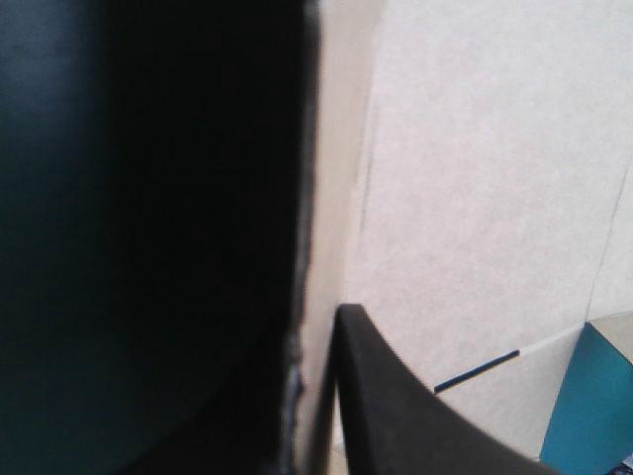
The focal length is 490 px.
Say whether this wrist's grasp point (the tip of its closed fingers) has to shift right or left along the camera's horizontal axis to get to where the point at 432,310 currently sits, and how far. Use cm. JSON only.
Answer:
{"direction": "right", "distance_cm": 4.8}

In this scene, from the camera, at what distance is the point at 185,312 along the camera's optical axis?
0.421 ft

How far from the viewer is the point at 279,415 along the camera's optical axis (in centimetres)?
7.5

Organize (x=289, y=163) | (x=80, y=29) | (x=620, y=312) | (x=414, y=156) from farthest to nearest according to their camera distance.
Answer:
1. (x=620, y=312)
2. (x=414, y=156)
3. (x=289, y=163)
4. (x=80, y=29)

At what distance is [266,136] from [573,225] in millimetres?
180

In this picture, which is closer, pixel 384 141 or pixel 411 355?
pixel 384 141

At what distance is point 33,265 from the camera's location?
11.2 cm

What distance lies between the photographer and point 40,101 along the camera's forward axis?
0.335ft

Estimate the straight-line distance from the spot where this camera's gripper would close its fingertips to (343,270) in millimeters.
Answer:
47

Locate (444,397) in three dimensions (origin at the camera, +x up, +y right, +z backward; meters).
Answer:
(-0.085, 0.061, -0.226)

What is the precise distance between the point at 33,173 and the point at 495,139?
153 millimetres

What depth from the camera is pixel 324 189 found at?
0.464 feet

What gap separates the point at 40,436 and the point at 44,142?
0.243 feet

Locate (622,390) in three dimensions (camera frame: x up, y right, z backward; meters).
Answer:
(-0.095, 0.165, -0.264)

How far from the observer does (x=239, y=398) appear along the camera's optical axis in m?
0.078

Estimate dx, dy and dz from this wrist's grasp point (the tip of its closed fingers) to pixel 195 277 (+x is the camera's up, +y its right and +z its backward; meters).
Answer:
(0.015, -0.032, -0.007)

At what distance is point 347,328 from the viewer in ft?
0.335

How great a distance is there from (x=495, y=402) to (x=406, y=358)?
3.36 inches

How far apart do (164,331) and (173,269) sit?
0.017 metres

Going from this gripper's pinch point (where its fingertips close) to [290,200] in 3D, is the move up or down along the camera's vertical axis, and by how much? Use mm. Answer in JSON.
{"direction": "up", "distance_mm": 35}

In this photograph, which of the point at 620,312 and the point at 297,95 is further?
the point at 620,312

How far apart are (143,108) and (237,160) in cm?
2.5

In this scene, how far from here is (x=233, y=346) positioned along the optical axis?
138 mm

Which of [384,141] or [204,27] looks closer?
[204,27]

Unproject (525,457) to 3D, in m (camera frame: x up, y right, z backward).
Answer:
(-0.030, 0.026, -0.061)

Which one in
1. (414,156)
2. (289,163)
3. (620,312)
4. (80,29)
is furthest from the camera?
(620,312)

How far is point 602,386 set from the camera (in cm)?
27.3
